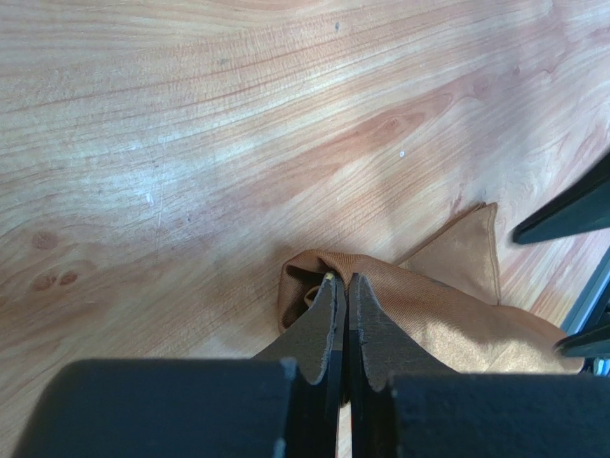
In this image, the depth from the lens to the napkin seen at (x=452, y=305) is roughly 22.2 centimeters.
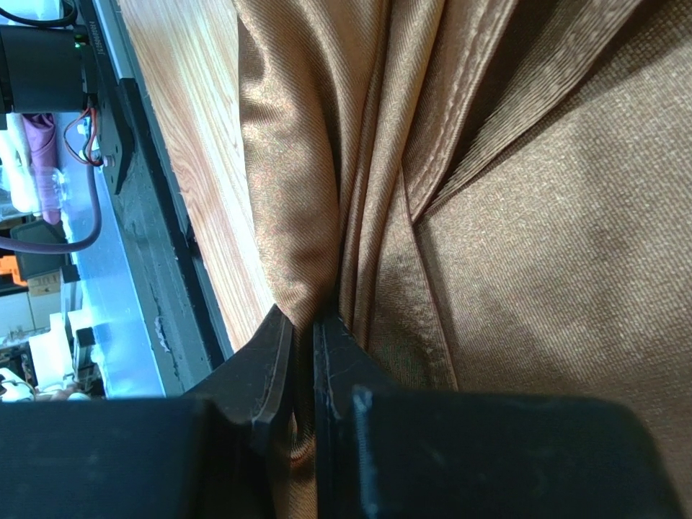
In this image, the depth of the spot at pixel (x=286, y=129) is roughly 11.9 centimeters.
